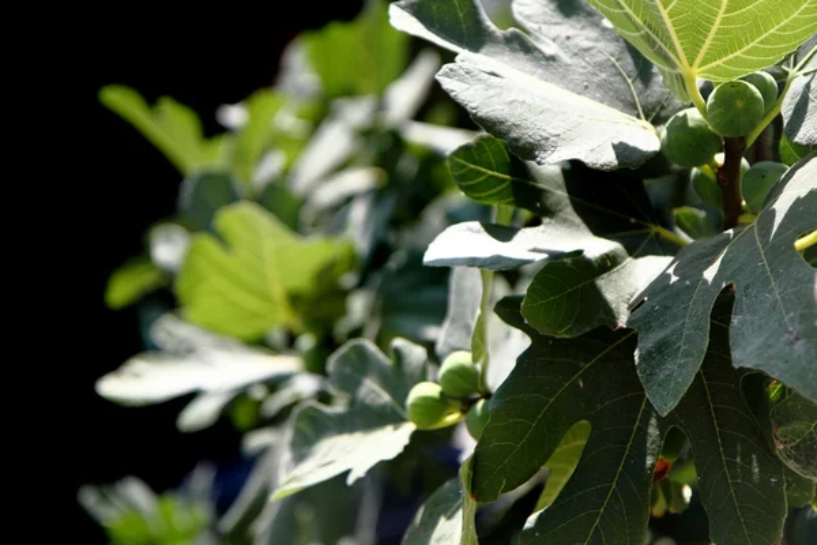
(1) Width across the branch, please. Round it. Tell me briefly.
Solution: That'd be about 1 centimeter.
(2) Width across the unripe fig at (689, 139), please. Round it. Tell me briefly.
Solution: That'd be about 3 centimeters.
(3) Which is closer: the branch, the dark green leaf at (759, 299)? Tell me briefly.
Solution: The dark green leaf is in front.
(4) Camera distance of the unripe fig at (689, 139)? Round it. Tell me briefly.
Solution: It's roughly 63 centimeters from the lens.
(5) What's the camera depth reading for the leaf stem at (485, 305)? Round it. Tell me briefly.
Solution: Around 71 centimeters.
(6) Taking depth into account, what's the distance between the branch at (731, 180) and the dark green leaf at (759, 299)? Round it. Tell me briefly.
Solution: It comes to 11 centimeters.
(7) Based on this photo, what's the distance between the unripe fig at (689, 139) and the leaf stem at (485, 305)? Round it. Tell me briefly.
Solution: It comes to 14 centimeters.
